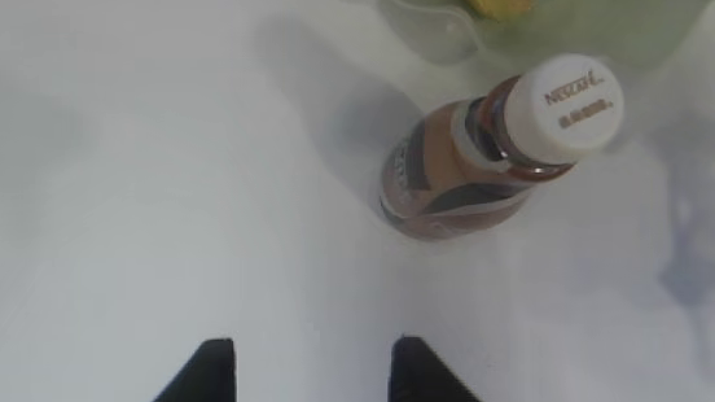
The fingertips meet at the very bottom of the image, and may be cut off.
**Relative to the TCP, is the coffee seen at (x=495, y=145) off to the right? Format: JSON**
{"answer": true}

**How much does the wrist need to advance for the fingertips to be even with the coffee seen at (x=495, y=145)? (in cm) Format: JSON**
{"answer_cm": 11.5}

